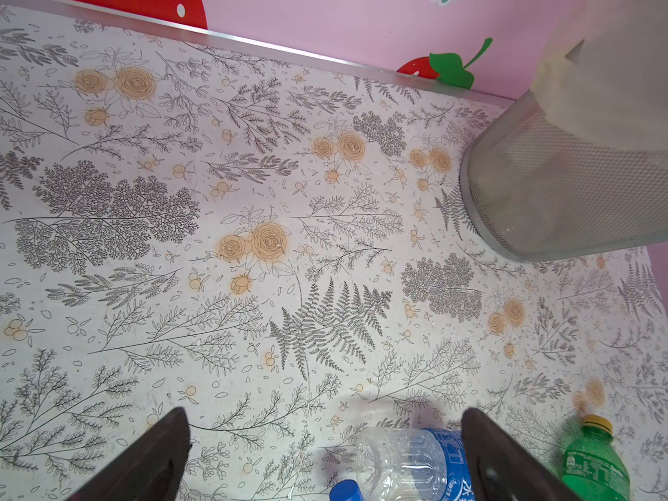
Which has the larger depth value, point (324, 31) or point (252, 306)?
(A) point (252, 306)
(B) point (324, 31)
B
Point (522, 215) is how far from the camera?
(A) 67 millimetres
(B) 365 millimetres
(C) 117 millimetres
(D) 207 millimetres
B
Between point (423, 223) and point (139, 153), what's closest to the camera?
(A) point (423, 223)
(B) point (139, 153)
B
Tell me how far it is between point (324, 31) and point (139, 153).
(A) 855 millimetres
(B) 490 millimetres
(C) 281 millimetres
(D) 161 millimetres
C
